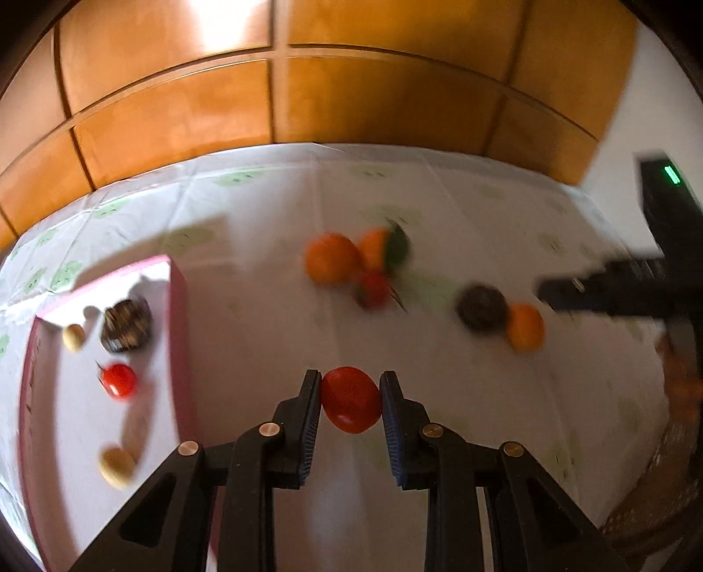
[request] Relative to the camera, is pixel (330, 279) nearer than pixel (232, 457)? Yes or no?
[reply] no
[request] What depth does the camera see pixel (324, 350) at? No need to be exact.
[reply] approx. 18 cm
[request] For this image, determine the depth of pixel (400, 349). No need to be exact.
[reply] approx. 18 cm
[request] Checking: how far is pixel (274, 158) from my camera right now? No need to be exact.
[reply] approx. 32 cm
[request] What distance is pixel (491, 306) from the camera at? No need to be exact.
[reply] approx. 19 cm
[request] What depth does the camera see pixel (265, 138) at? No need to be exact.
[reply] approx. 35 cm
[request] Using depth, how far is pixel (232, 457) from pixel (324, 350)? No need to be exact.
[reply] approx. 11 cm
